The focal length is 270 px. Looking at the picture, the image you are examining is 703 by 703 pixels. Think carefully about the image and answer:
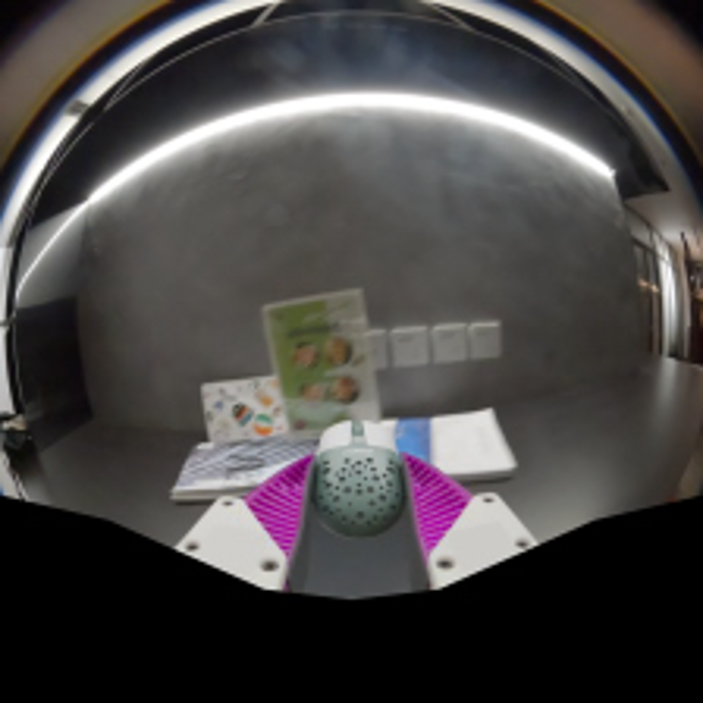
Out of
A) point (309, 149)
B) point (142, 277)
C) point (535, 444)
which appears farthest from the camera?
point (142, 277)

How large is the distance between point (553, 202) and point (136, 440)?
1476mm

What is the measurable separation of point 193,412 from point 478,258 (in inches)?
34.45

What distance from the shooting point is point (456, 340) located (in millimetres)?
640

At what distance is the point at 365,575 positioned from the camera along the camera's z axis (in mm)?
230

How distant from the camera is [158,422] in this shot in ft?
2.229

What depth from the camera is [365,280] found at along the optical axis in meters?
0.626

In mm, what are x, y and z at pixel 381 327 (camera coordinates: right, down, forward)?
(68, -53, 640)

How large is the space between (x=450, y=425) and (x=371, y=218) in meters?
0.509

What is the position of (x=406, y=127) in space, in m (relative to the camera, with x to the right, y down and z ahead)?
(0.153, -0.629, 0.564)

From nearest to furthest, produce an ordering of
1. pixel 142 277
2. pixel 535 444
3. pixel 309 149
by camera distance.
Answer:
1. pixel 535 444
2. pixel 309 149
3. pixel 142 277

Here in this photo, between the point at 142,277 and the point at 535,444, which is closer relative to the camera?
the point at 535,444

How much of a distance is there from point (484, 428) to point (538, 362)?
0.316 meters

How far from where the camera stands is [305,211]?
60.2cm

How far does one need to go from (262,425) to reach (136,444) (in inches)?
16.12

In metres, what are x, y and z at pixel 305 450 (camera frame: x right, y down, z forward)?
(-0.096, 0.207, 0.539)

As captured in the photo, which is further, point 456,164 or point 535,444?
point 456,164

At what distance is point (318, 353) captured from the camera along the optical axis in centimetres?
57.1

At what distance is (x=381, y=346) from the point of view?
641 millimetres

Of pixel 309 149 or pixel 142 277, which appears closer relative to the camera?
pixel 309 149

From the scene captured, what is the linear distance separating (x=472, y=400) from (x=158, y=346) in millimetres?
884

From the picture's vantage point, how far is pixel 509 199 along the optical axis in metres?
0.590

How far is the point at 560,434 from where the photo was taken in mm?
452
